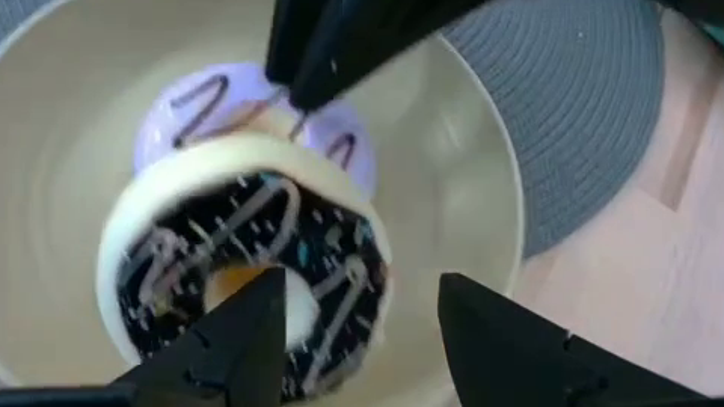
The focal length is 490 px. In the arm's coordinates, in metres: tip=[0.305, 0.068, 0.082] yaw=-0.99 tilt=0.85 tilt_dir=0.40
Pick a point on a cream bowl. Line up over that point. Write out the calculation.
Cream bowl: at (5, 189)
Going straight down, the gripper lands at: (341, 323)
Offset right in the picture ~ -0.114 m
Offset up in the picture ~ 0.054 m
Picture right, in the arm's axes = (cos(yaw), sin(yaw)) = (cos(-0.99), sin(-0.99)) = (0.549, -0.836)
Picture up, in the arm's axes = (-sin(yaw), cos(yaw)) = (0.836, 0.549)
Move = offset right * picture right + offset up * picture up = -0.114 * (0.549, -0.836) + 0.054 * (0.836, 0.549) = (-0.017, 0.125) m
Target = tip + move = (0.305, 0.068) + (-0.017, 0.125) = (0.288, 0.193) m
Distance to move = sqrt((-0.017)**2 + 0.125**2) = 0.126 m
Lined up before moving (within 0.02 m)? 0.126 >= 0.02, so no
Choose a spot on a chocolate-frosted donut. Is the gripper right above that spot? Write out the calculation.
Chocolate-frosted donut: at (201, 232)
Going straight down, the gripper lands at: (341, 323)
Offset right in the picture ~ -0.039 m
Offset up in the picture ~ 0.017 m
Picture right, in the arm's axes = (cos(yaw), sin(yaw)) = (cos(-0.99), sin(-0.99)) = (0.549, -0.836)
Picture up, in the arm's axes = (-sin(yaw), cos(yaw)) = (0.836, 0.549)
Move = offset right * picture right + offset up * picture up = -0.039 * (0.549, -0.836) + 0.017 * (0.836, 0.549) = (-0.007, 0.042) m
Target = tip + move = (0.305, 0.068) + (-0.007, 0.042) = (0.298, 0.110) m
Distance to move = sqrt((-0.007)**2 + 0.042**2) = 0.043 m
Lined up (within 0.02 m)? 0.043 >= 0.02, so no
